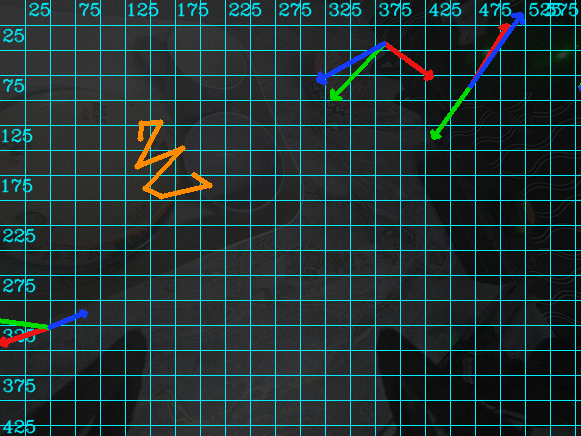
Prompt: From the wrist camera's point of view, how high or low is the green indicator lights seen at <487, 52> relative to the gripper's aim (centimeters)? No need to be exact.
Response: Just 11 centimeters up.

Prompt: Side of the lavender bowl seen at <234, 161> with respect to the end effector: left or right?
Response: Going by the photo, left.

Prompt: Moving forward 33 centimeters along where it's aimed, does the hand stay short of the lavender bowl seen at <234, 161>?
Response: no

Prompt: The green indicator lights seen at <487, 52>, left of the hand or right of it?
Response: Right!

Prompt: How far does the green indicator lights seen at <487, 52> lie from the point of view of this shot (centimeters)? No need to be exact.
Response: It's 28 centimeters away.

